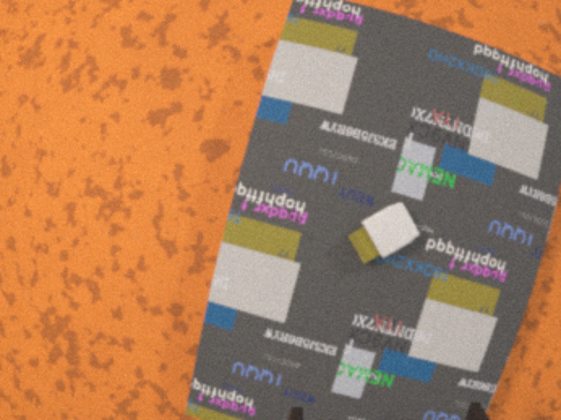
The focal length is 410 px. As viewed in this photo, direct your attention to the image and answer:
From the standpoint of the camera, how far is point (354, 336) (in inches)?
7.51

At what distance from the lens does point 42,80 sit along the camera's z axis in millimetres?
243

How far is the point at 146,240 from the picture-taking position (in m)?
0.23

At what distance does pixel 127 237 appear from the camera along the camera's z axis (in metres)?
0.23

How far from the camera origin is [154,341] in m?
0.23

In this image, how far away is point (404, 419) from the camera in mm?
187

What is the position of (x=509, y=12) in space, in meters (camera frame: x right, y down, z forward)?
(0.138, -0.128, 0.207)

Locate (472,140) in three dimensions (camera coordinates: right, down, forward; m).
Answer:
(0.093, -0.036, 0.184)

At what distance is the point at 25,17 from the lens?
0.25 meters

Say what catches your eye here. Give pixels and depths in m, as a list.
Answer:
- plug [385, 232]: 0.180 m
- book [411, 310]: 0.187 m

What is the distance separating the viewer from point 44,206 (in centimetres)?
24.2
